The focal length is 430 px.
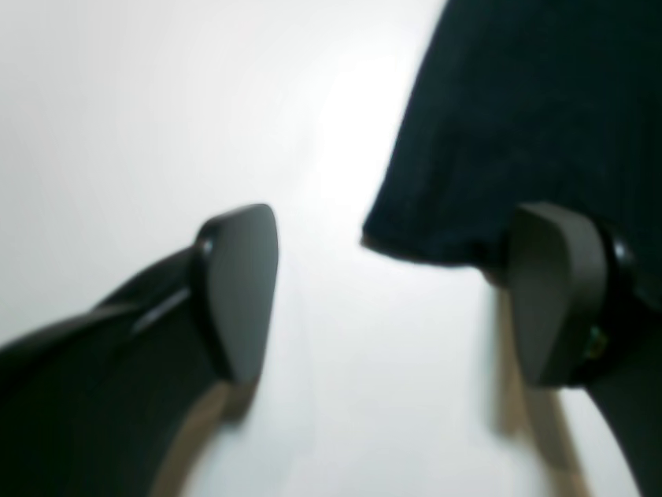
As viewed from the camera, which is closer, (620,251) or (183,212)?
(620,251)

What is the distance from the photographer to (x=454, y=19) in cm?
14.4

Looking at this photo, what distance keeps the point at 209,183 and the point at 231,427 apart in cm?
7.1

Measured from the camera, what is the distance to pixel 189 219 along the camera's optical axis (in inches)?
5.31

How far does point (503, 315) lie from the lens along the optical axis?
115mm

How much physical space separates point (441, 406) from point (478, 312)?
0.091 feet

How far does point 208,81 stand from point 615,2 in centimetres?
14.9

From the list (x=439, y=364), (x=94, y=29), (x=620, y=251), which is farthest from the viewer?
(x=94, y=29)

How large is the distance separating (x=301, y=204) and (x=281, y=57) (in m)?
0.06

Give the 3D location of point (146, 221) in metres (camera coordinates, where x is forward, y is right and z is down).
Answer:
(0.136, -0.053, -0.008)

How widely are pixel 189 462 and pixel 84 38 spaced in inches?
5.59

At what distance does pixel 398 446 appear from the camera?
0.11 m

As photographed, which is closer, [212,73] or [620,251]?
[620,251]

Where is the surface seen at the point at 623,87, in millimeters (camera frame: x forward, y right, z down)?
(132, 99, -55)

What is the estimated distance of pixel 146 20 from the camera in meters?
0.16

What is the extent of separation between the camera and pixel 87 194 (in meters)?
0.14

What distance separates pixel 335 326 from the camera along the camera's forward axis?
0.12 metres

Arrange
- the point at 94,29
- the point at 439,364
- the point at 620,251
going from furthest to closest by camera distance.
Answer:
the point at 94,29 → the point at 439,364 → the point at 620,251

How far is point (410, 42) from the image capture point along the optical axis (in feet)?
0.48

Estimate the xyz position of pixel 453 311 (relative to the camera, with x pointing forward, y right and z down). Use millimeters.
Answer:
(117, 35, 18)

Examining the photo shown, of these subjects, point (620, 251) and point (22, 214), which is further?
point (22, 214)

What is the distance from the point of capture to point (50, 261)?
0.14 metres

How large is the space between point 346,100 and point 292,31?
3.4 cm
